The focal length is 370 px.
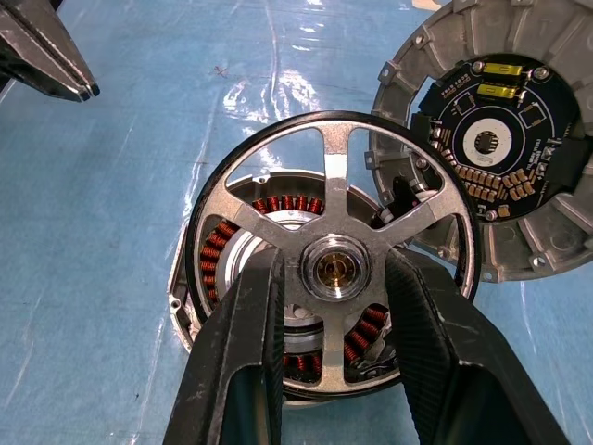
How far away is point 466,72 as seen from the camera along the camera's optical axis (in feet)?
0.400

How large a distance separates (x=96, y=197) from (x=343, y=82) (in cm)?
16.7

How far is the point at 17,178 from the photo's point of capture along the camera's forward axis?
0.186 metres

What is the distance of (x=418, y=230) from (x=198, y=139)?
0.151 meters

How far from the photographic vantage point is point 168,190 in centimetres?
19.0

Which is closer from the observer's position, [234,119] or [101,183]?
[101,183]

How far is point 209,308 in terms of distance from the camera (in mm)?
102

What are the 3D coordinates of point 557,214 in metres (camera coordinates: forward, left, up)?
(0.110, -0.080, 0.003)

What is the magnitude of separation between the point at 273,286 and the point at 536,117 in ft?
0.319

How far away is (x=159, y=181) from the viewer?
0.631ft

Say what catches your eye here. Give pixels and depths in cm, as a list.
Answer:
- spoked rotor [334, 176]: 9.4 cm

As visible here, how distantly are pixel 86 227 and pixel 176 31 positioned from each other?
0.531 feet

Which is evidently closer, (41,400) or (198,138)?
(41,400)

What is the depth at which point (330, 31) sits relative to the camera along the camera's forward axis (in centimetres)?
27.1

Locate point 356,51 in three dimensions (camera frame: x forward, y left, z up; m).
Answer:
(0.262, -0.046, 0.125)

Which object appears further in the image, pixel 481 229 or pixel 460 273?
pixel 481 229

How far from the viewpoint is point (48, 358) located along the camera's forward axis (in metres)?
0.144

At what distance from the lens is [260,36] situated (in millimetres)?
262
